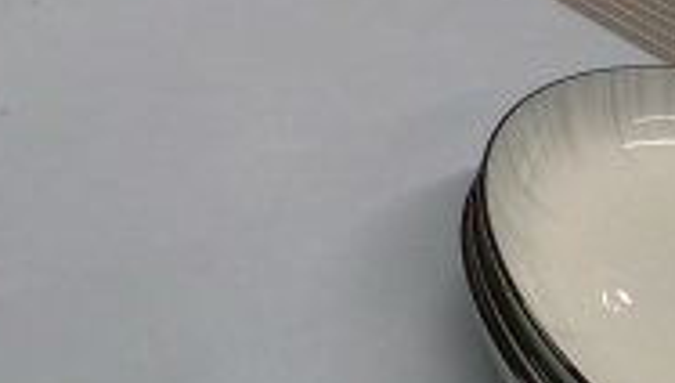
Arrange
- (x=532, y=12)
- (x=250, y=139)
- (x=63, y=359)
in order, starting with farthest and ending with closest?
1. (x=532, y=12)
2. (x=250, y=139)
3. (x=63, y=359)

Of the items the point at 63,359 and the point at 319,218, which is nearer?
the point at 63,359

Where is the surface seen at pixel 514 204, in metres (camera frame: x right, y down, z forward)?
(0.052, 0.003, 0.243)

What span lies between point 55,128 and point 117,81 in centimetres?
3.9

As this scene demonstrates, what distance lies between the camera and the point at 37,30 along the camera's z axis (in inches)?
13.03

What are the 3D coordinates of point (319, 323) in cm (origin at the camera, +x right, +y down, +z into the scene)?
(-0.6, 3.8, 23.4)

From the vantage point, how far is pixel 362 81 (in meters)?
0.336

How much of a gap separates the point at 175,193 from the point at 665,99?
6.85 inches

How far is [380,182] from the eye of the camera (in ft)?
0.940

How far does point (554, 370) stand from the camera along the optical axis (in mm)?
182

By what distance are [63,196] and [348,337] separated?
0.105m

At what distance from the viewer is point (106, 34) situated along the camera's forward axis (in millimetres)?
337

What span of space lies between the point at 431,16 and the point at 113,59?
159 mm

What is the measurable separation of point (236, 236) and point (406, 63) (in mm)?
136

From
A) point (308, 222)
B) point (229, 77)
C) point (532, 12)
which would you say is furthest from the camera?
point (532, 12)

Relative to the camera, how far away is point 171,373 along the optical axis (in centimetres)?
21.1

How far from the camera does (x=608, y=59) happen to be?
376 millimetres

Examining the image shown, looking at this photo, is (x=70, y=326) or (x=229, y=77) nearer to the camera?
(x=70, y=326)

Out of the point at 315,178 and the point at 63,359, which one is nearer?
the point at 63,359

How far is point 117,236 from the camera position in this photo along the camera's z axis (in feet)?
0.803

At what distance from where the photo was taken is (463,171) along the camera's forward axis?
0.299m

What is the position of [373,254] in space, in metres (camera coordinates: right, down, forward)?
(0.011, 0.020, 0.259)

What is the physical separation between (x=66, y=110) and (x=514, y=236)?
0.170 meters
